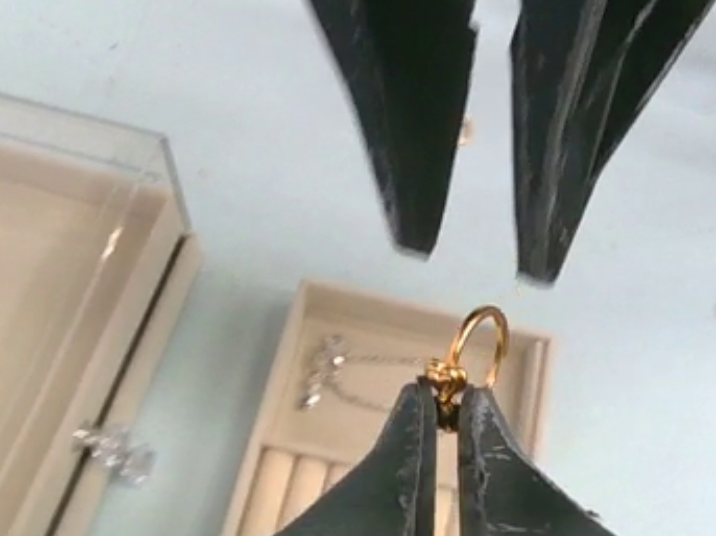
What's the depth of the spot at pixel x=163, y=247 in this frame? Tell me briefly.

From the viewpoint of this photo, the spot at pixel x=163, y=247 is 0.396 m away.

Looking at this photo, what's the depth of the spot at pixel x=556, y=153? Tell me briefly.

Relative to the camera, the spot at pixel x=556, y=153 sits at a depth of 0.162 m.

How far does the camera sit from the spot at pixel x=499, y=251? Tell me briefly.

From the viewpoint of this photo, the spot at pixel x=499, y=251 is 0.459 m away.

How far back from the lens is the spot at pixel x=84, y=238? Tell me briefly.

The spot at pixel x=84, y=238 lies at roughly 0.401 m from the camera.

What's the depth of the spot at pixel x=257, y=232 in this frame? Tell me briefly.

Seen from the camera, the spot at pixel x=257, y=232 lies at a depth of 0.457 m.

